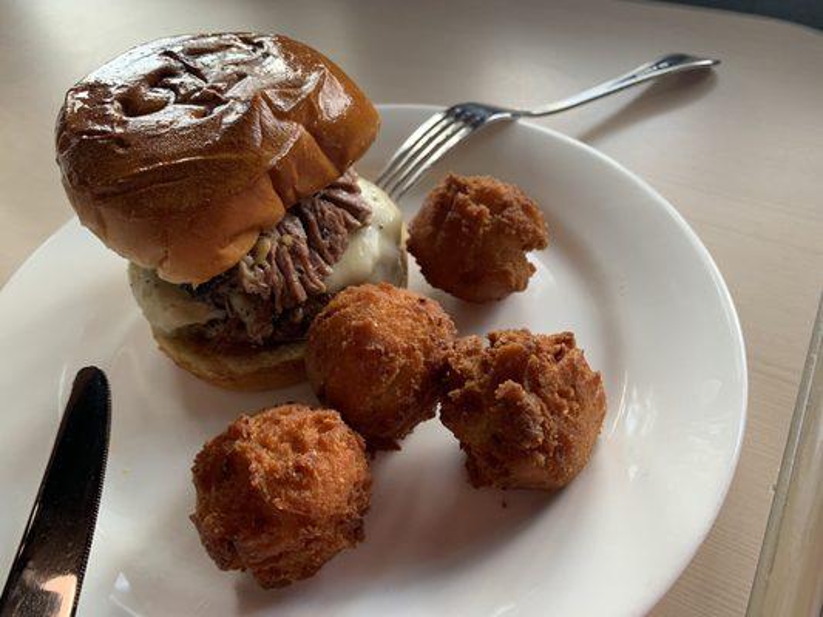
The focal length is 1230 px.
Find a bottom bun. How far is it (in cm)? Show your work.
Position in the image: (237, 363)
Opposite edges: (161, 349), (304, 372)
Apparent size = √((304 - 161)² + (372 - 349)²) = 145 px
Actual size ≈ 4.8 cm
Distance from the camera = focal length × actual size / apparent size = 1230 × 4.8 / 145 = 40.7 cm
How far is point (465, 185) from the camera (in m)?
0.422
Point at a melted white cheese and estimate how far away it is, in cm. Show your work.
Position in the image: (348, 272)
Opposite edges: (144, 309), (403, 238)
Apparent size = √((403 - 144)² + (309 - 238)²) = 269 px
Actual size ≈ 9.0 cm
Distance from the camera = focal length × actual size / apparent size = 1230 × 9.0 / 269 = 41.2 cm
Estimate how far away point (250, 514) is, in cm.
33.5
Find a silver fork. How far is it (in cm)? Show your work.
Position in the image: (485, 116)
Opposite edges: (377, 178), (717, 60)
Apparent size = √((717 - 377)² + (178 - 60)²) = 360 px
Actual size ≈ 14.1 cm
Distance from the camera = focal length × actual size / apparent size = 1230 × 14.1 / 360 = 48.2 cm
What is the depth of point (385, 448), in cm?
38.2
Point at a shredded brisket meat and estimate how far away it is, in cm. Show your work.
Position in the image: (286, 269)
Opposite edges: (221, 338), (359, 187)
Apparent size = √((359 - 221)² + (338 - 187)²) = 205 px
Actual size ≈ 6.7 cm
Distance from the camera = focal length × actual size / apparent size = 1230 × 6.7 / 205 = 40.2 cm
